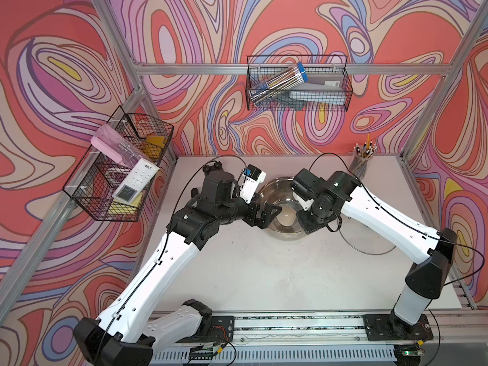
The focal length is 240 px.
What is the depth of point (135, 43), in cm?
85.0
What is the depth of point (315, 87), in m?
0.90
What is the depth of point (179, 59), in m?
0.90
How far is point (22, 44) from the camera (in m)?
0.53
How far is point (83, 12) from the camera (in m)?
0.70
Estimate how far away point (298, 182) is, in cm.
60.1
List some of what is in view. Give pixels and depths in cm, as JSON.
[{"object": "pink box in basket", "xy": [114, 144], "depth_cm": 72.0}, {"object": "yellow item in basket", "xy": [153, 145], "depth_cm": 78.9}, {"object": "white device in basket", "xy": [133, 185], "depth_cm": 70.4}, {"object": "pack of pencils", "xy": [286, 80], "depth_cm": 79.8}, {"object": "aluminium base rail", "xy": [351, 338], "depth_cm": 74.5}, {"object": "grey box in basket", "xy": [320, 88], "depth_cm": 89.4}]
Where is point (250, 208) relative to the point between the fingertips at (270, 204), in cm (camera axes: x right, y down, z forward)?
-4.7, 0.1, -9.3
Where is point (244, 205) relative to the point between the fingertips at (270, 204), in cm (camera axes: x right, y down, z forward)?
-6.2, -0.7, -9.6
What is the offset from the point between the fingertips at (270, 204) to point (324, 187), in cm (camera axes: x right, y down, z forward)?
12.4, -5.6, -18.0
